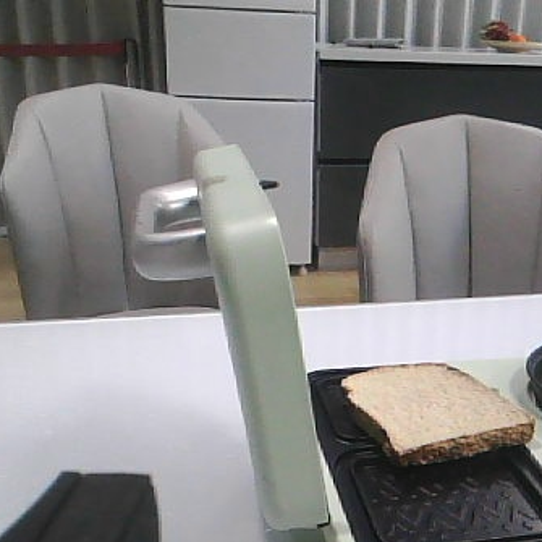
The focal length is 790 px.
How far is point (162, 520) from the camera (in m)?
0.544
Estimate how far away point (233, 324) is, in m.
0.327
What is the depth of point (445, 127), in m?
1.459
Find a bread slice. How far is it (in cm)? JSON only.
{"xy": [431, 413], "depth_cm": 54.8}
